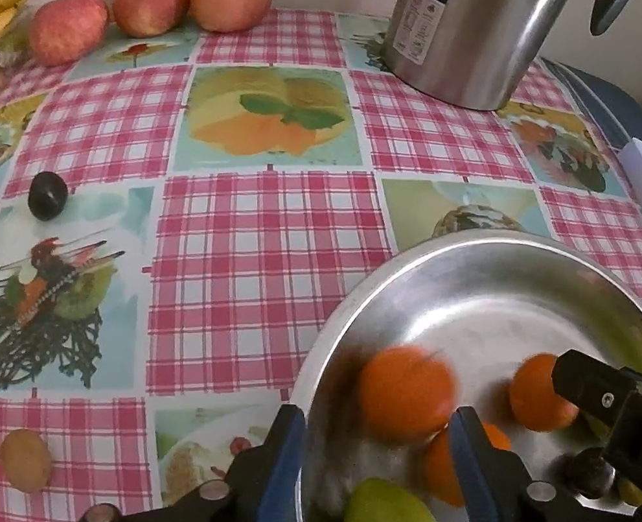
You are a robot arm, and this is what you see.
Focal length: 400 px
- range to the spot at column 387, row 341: 16.9 centimeters
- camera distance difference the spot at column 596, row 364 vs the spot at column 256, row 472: 3.3 centimeters
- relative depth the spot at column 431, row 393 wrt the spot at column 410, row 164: -10.8 centimeters
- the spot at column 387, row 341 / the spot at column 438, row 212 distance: 9.6 centimeters
